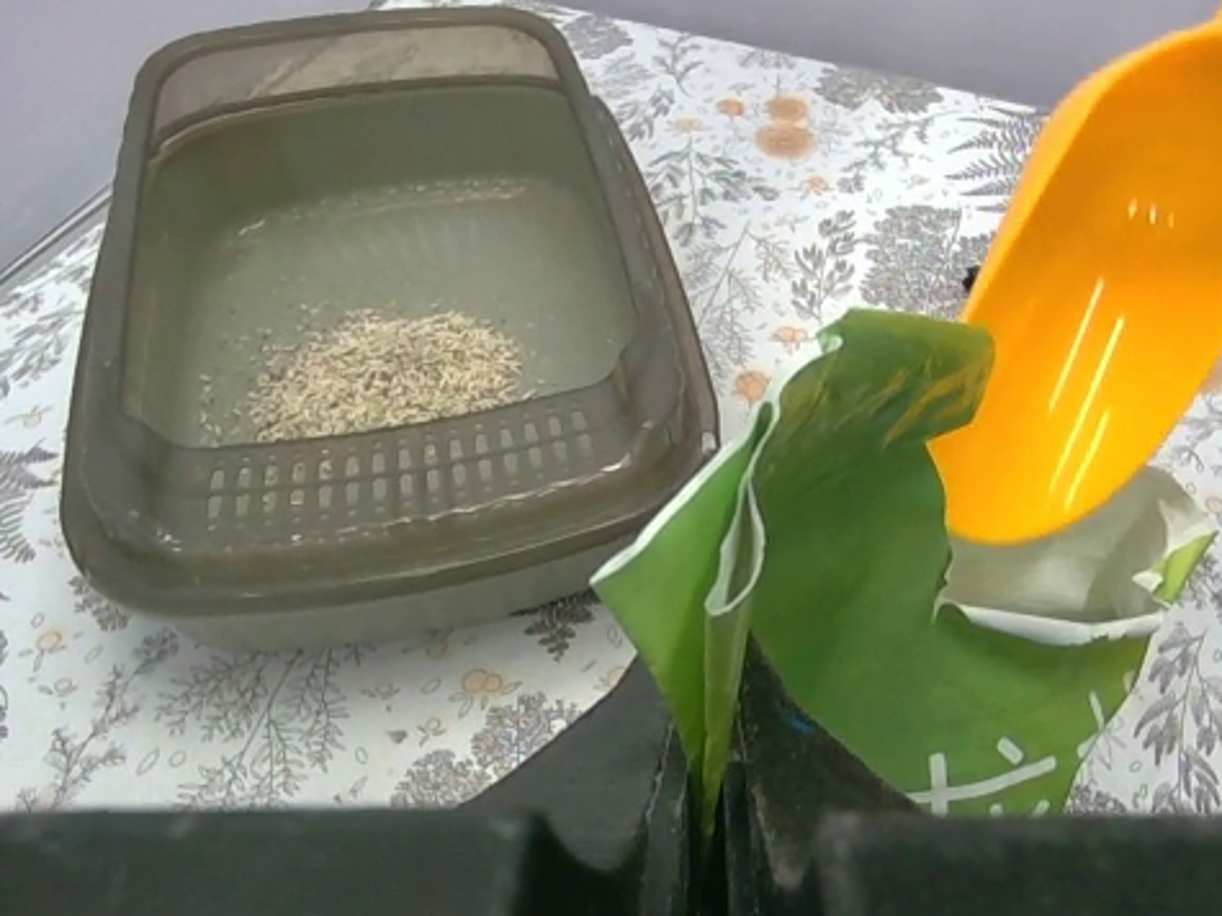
Hey, how wide's the grey-brown litter box?
Answer: ~256 mm
Looking at this photo, what's the depth of the grey-brown litter box?
Answer: ~613 mm
How much distance separates the camera from the smooth yellow scoop?
Answer: ~220 mm
If I drew a straight line from the grey-brown litter box at (x=407, y=168) to the smooth yellow scoop at (x=1171, y=181), how long would it be?
Answer: ~507 mm
